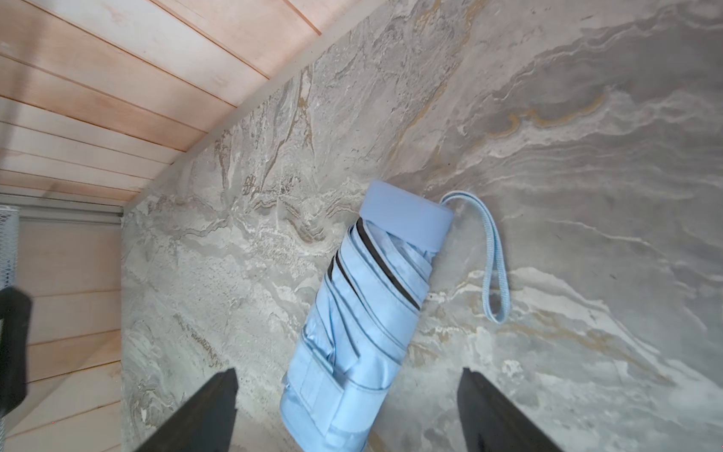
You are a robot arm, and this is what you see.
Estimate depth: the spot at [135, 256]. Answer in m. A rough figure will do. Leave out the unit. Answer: 0.47
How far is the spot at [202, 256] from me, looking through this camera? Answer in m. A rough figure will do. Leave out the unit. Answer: 0.34
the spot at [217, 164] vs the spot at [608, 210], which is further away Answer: spot at [217, 164]
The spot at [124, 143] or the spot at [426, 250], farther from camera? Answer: spot at [124, 143]
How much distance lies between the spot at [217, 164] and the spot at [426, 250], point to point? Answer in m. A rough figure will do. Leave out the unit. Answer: 0.28
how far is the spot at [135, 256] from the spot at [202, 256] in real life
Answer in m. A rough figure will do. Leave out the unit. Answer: 0.24
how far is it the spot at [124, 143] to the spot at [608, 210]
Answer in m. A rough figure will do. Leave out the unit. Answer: 0.52
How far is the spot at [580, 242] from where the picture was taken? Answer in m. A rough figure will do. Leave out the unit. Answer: 0.14
